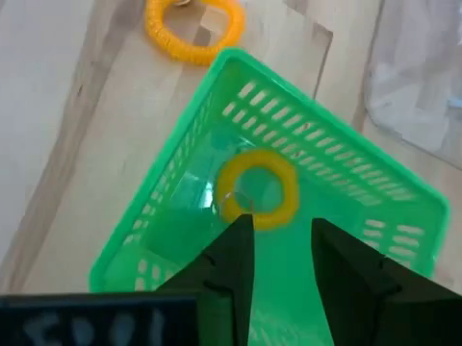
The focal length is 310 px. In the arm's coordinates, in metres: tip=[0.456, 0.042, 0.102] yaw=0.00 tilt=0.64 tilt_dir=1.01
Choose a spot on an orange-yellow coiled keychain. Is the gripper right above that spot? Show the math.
Orange-yellow coiled keychain: at (194, 54)
Where the gripper would land: (226, 232)
Offset right in the image ≈ -0.025 m
Offset up in the image ≈ 0.099 m
Image right, in the arm's axes = (cos(yaw), sin(yaw)) = (cos(0.00), sin(0.00)) = (1.000, 0.000)
Image up, in the arm's axes = (-sin(yaw), cos(yaw)) = (0.000, 1.000)
Move = offset right · image right + offset up · image up = -0.025 · (1.000, 0.000) + 0.099 · (0.000, 1.000) = (-0.025, 0.099) m
Target = tip + move = (0.456, 0.042) + (-0.025, 0.099) = (0.431, 0.141) m
Distance to move = √((-0.025)² + 0.099²) = 0.102 m
Lined up (within 0.02 m)? 0.102 ≥ 0.02, so no
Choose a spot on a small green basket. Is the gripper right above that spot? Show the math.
Small green basket: at (248, 111)
Where the gripper would land: (226, 232)
Offset right in the image ≈ 0.004 m
Offset up in the image ≈ 0.065 m
Image right, in the arm's axes = (cos(yaw), sin(yaw)) = (cos(0.00), sin(0.00)) = (1.000, 0.000)
Image up, in the arm's axes = (-sin(yaw), cos(yaw)) = (0.000, 1.000)
Move = offset right · image right + offset up · image up = 0.004 · (1.000, 0.000) + 0.065 · (0.000, 1.000) = (0.004, 0.065) m
Target = tip + move = (0.456, 0.042) + (0.004, 0.065) = (0.460, 0.107) m
Distance to move = √(0.004² + 0.065²) = 0.065 m
Lined up (within 0.02 m)? 0.065 ≥ 0.02, so no
